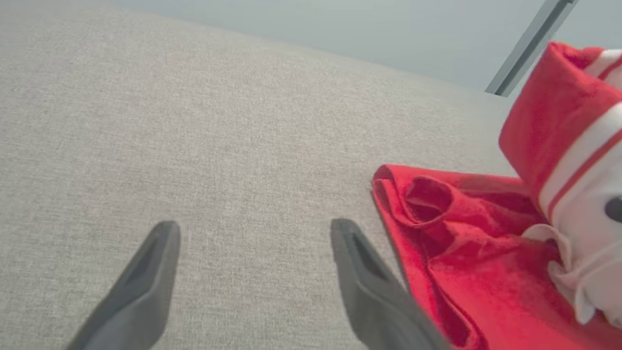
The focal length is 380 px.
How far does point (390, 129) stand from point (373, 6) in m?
0.515

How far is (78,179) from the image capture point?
181 millimetres

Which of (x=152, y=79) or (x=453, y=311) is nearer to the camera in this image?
(x=453, y=311)

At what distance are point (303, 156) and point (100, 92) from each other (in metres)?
0.142

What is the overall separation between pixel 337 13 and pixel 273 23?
122 millimetres

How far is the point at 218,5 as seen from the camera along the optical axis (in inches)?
27.98

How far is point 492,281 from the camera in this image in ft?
0.709

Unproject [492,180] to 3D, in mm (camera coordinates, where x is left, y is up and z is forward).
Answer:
(-126, -4, 281)

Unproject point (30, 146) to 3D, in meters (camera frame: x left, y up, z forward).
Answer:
(0.149, 0.016, 0.186)

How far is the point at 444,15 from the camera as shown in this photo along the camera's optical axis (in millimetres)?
781

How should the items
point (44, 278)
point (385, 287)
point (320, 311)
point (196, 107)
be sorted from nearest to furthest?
point (385, 287)
point (44, 278)
point (320, 311)
point (196, 107)

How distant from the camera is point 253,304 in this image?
16.7cm

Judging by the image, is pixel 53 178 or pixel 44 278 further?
pixel 53 178

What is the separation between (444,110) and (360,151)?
0.158m

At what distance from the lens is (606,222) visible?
199 mm

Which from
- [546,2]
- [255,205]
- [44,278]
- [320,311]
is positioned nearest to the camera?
[44,278]

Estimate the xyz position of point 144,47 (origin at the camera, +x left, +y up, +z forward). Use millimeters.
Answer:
(140, 108, 313)

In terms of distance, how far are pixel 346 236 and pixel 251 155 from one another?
0.498 feet

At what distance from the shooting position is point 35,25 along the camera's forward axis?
0.294m

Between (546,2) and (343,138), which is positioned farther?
(546,2)

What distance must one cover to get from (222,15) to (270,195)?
24.06 inches

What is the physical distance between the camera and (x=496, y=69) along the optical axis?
87.0 centimetres

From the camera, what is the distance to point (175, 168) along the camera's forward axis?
0.685 feet
